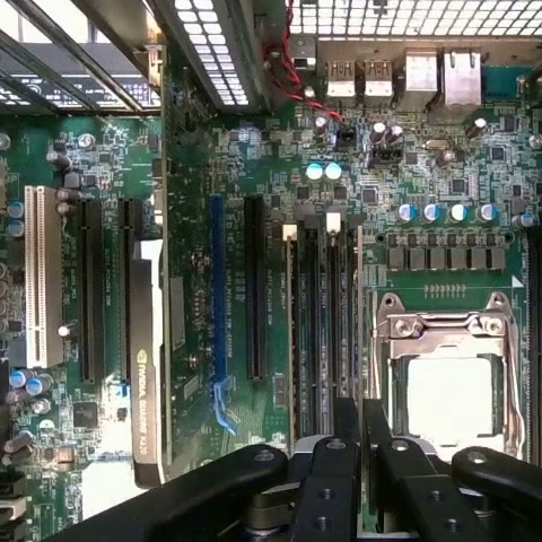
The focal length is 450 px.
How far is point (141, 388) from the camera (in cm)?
15.4
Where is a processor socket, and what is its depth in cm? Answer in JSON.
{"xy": [452, 364], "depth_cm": 22.2}
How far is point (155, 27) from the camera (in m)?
0.14
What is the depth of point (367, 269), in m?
0.23
